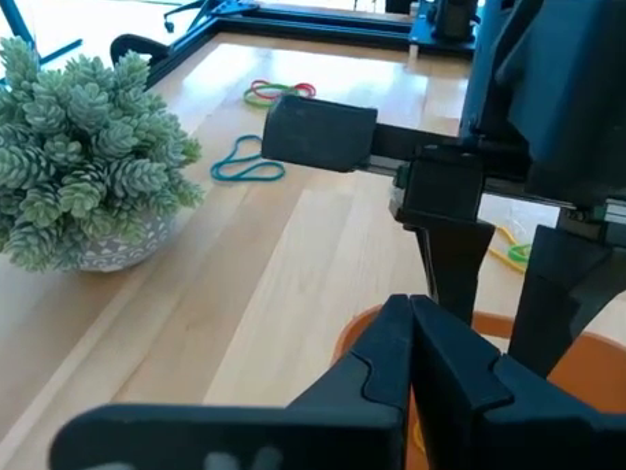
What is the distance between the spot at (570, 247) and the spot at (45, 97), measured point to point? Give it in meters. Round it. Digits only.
0.27
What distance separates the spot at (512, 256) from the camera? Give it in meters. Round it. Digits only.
0.34
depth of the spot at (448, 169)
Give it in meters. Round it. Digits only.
0.14
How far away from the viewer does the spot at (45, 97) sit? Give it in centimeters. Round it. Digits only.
25
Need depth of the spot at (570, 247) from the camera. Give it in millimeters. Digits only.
149
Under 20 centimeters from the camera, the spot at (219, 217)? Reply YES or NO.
NO
